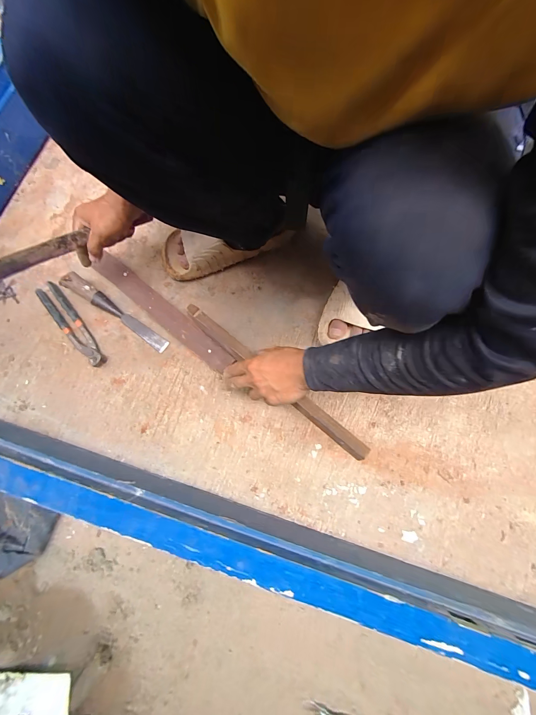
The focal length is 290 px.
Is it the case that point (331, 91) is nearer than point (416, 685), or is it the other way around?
point (331, 91)

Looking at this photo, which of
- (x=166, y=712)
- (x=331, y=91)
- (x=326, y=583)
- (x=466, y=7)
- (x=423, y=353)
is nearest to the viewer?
(x=466, y=7)

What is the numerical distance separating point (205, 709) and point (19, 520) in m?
0.42

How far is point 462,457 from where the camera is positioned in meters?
0.55

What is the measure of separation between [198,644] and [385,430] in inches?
18.80

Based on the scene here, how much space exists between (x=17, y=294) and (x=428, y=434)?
90.5 centimetres

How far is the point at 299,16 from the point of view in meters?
0.17

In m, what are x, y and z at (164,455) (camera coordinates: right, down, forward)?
(-0.195, 0.184, 0.547)

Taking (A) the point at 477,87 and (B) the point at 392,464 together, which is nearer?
(A) the point at 477,87

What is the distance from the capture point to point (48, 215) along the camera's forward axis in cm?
68.2

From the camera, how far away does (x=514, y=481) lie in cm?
53.7

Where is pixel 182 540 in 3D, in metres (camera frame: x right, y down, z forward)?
(-0.113, 0.244, 0.386)

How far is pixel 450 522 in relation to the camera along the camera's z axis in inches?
20.35

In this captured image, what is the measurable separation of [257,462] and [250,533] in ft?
0.46

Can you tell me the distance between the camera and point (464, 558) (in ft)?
1.65

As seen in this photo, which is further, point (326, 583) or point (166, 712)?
point (166, 712)

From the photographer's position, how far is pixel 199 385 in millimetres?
582

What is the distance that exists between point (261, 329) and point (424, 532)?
1.565 feet

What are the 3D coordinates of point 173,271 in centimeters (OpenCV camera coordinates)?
(-19.8, -17.9, 60.8)

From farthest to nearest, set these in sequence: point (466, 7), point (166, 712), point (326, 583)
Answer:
1. point (166, 712)
2. point (326, 583)
3. point (466, 7)

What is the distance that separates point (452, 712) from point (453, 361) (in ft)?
1.99

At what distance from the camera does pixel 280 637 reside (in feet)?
1.56

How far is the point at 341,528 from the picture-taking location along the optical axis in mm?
514
